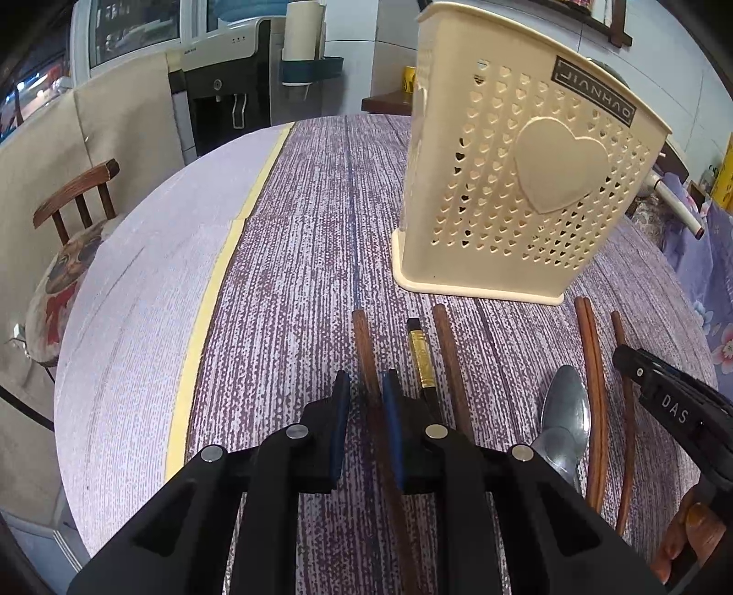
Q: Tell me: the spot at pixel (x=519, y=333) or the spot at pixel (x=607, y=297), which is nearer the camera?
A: spot at pixel (x=519, y=333)
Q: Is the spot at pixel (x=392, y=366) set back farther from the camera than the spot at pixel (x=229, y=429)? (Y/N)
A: Y
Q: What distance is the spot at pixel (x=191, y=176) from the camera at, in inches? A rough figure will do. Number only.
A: 10
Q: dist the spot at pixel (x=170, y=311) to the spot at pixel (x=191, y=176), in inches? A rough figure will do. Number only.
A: 8
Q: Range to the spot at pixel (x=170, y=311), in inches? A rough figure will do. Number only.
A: 6
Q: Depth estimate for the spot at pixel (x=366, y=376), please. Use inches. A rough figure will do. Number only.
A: 5
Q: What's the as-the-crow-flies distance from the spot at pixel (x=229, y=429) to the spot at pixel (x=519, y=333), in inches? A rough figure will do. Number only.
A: 7
